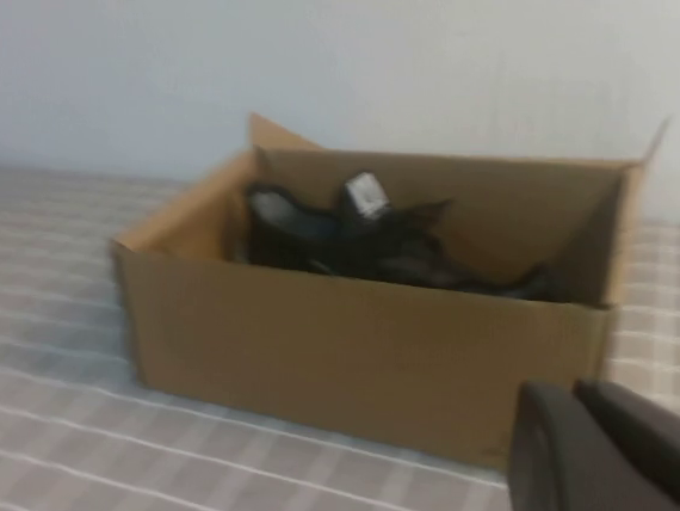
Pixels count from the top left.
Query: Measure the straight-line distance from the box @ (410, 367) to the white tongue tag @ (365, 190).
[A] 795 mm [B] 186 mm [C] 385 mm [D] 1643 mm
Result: B
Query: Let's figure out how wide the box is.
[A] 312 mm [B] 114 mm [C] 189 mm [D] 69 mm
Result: A
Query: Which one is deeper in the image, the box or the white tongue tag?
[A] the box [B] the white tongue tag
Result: B
